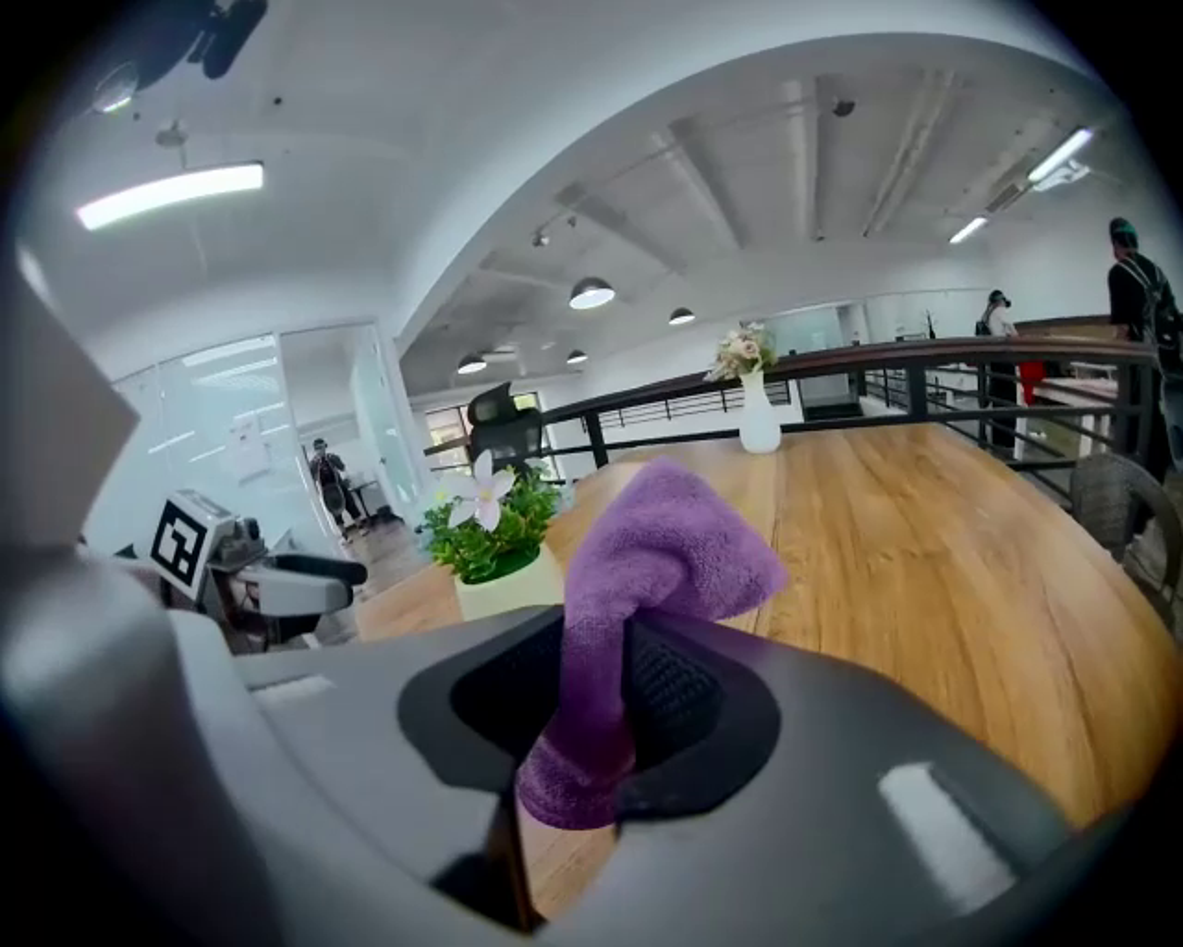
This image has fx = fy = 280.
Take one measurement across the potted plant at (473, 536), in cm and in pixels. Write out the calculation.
Actual span ≈ 13.5 cm
Edge pixels: (427, 545), (548, 522)
Apparent span = √((548 − 427)² + (545 − 522)²) = 123 px
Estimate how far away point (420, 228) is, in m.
1.73
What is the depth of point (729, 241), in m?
4.12
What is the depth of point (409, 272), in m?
1.98
